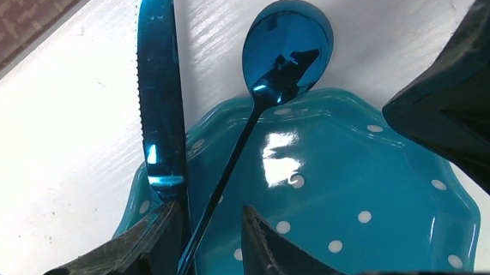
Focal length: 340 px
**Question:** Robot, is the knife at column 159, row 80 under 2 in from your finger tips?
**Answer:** no

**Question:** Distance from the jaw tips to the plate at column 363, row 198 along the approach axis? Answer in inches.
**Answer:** It's 0.9 in.

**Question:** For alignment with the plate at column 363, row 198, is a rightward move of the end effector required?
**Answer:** yes

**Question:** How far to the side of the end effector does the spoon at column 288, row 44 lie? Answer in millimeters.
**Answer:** Roughly 37 mm right.

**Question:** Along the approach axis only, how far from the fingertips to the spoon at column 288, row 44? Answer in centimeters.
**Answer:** Estimated 5.8 cm.

